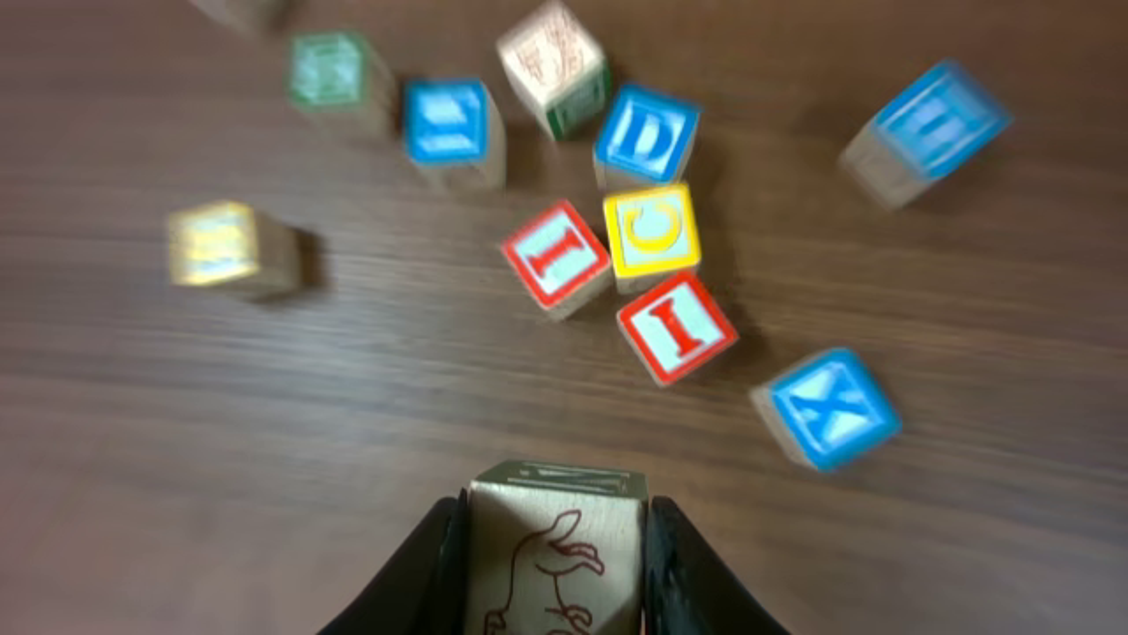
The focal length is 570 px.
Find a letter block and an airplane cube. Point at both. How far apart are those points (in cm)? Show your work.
Letter block: pixel (554, 253), depth ≈ 20.3 cm
Airplane cube: pixel (554, 62), depth ≈ 21.1 cm
Gap across the image ≈ 7.2 cm
Depth gap = 21.1 - 20.3 = 0.8 cm
Straight-line distance = sqrt(gap across the image^2 + depth gap^2) = sqrt(7.2^2 + 0.8^2) = 7.2 cm
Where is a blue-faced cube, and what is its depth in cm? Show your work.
Position in the image: (823, 406)
Edges: (798, 364), (855, 458)
Size in pixels = sqrt((855 - 798)^2 + (458 - 364)^2) = 110 px
Physical size ≈ 3.4 cm
Distance = focal length * physical size / size in pixels = 570 * 3.4 / 110 = 17.6 cm
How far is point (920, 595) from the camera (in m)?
0.20
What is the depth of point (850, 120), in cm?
22.6
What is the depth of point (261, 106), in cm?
26.5
